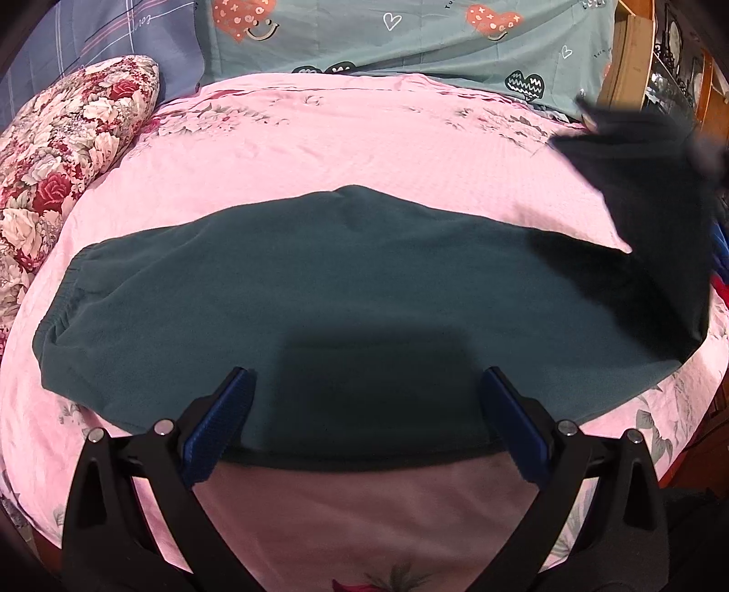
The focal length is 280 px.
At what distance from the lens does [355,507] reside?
0.279 feet

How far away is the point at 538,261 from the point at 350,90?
494 millimetres

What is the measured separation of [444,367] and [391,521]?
7.4cm

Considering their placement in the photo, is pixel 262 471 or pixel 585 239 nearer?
pixel 262 471

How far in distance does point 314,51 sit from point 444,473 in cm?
75.1

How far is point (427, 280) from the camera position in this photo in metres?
0.161

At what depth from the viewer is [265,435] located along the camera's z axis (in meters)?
0.101

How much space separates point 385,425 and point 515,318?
0.096 meters

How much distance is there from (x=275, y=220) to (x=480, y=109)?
1.744 feet

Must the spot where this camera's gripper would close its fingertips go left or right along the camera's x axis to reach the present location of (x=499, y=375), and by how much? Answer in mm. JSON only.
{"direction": "right", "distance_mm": 55}

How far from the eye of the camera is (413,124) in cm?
36.2

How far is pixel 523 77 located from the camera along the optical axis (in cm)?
54.1

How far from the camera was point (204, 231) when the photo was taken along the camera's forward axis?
17.4cm

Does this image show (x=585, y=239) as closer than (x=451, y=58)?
Yes

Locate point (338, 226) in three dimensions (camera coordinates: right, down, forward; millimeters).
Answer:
(-17, -42, 184)

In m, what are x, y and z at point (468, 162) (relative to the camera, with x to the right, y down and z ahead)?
(0.123, -0.151, 0.295)

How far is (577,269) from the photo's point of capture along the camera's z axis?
16.6 cm

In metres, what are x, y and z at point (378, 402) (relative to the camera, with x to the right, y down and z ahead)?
(0.006, 0.049, 0.114)

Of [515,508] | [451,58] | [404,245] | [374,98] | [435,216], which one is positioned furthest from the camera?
[451,58]

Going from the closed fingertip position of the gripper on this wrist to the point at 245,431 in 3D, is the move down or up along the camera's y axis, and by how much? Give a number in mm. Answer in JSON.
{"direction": "down", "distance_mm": 26}

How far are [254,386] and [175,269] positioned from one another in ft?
0.331

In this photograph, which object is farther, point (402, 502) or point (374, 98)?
point (374, 98)

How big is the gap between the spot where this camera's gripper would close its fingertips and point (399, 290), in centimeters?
4.6

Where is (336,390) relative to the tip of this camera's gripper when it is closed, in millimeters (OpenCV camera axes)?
(-12, 10, -14)

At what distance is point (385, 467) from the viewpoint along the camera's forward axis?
0.096 meters

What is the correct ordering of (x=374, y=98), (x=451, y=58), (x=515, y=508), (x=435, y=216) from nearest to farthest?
1. (x=515, y=508)
2. (x=435, y=216)
3. (x=374, y=98)
4. (x=451, y=58)

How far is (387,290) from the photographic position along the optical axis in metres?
0.155
